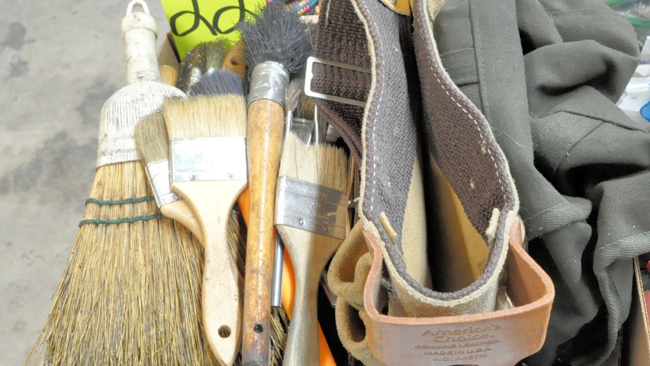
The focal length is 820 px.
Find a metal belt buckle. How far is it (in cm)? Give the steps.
Position in the image: (331, 96)
Opposite edges: (305, 71), (365, 100)
Size in the image = √((365 - 305)² + (100 - 71)²) = 67 px
True size ≈ 4.9 cm
Depth = focal length × true size / size in the image = 820 × 4.9 / 67 = 60.0 cm
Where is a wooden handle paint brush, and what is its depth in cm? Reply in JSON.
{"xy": [266, 135], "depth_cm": 61.7}
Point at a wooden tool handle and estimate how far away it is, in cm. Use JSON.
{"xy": [260, 229], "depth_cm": 57.9}
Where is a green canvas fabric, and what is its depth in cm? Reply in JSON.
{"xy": [565, 144], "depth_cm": 53.3}
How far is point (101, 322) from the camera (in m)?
0.58
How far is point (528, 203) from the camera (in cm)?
51.5
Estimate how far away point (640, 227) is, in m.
0.53
